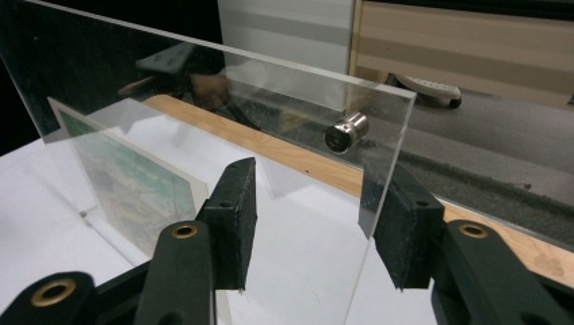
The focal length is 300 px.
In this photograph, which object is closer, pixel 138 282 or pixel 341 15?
pixel 138 282

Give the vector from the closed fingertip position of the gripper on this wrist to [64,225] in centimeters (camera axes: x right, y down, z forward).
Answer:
(-26.9, 6.8, 23.0)

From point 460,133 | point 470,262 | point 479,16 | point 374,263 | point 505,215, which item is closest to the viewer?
point 470,262

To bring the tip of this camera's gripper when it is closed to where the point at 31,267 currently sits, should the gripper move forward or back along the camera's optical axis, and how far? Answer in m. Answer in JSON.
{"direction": "forward", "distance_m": 0.191}

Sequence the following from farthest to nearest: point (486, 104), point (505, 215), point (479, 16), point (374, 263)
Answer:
point (486, 104) > point (505, 215) > point (479, 16) > point (374, 263)

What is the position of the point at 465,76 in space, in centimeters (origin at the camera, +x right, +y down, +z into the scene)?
(69.7, -33.5, 114.2)

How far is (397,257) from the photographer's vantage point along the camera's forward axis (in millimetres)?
81

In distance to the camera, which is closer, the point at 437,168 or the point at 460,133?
the point at 437,168

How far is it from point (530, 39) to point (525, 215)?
2.101 ft

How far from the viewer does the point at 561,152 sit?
1365mm

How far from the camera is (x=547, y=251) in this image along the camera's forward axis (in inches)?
12.47

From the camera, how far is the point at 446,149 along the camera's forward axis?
55.92 inches

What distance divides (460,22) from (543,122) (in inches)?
36.43

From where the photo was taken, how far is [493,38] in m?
1.02

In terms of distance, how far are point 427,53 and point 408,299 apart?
1151mm

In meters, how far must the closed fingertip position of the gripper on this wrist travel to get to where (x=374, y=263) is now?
0.22

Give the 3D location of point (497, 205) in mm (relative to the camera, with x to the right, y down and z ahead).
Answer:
(839, 171, 1162)

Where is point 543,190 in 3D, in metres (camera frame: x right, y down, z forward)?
(1.061, 0.116, 1.206)

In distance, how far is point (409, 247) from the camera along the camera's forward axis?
2.97 inches

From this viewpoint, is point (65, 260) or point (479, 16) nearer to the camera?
point (65, 260)

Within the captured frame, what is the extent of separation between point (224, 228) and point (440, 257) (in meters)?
0.05

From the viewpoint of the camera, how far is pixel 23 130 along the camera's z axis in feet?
2.89

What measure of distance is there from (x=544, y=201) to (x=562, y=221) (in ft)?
0.32

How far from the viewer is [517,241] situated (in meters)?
0.33

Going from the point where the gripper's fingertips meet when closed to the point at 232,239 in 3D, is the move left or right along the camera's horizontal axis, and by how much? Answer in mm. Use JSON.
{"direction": "left", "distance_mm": 22}

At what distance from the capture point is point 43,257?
31.1 cm

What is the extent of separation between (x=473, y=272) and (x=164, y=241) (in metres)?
0.06
